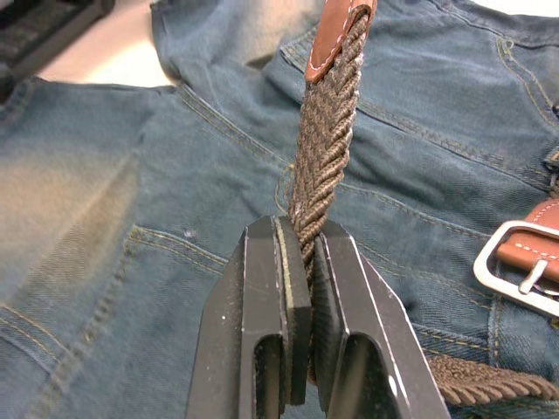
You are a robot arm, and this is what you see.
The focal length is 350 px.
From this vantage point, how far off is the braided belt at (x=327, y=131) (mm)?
84 millimeters from the camera.
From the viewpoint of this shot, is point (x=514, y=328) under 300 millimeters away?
Yes
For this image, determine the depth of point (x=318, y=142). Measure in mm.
I'd estimate 86 millimeters.
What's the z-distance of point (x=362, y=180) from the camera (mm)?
That's 215 millimeters.
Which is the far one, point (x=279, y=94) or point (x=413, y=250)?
Point (x=279, y=94) is the more distant one.
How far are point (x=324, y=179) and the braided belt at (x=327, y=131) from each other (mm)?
roughly 13 millimeters
